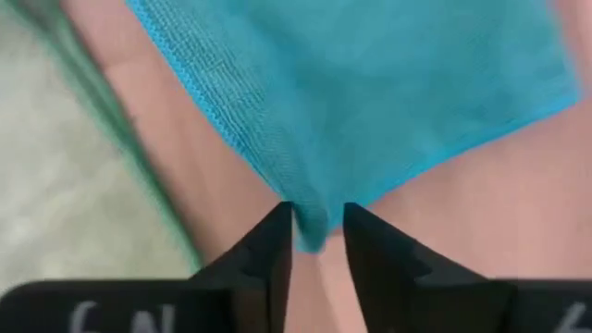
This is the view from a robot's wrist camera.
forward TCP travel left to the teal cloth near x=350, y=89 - 5cm
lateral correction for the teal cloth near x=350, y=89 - right
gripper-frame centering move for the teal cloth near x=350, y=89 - right: 1cm, up: 4cm
